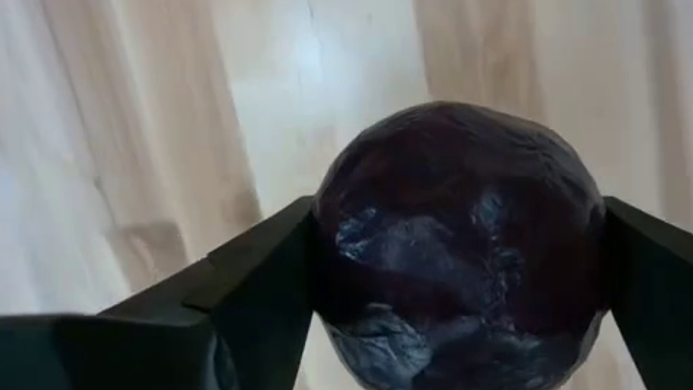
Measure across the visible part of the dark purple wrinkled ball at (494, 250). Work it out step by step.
True span ~ 5.6 cm
Opposite edges: (315, 250), (600, 250)
Span in the image = 600 - 315 = 285 px
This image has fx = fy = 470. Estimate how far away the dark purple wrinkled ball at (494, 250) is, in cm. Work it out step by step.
Distance from the camera = focal length * true span / span in the image = 470 * 5.6 / 285 = 9.2 cm
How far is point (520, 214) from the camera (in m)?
0.086
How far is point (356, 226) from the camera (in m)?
0.088
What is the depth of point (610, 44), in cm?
18.7
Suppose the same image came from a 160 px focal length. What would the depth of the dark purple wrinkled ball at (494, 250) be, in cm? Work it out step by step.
Distance from the camera = focal length * true span / span in the image = 160 * 5.6 / 285 = 3.1 cm
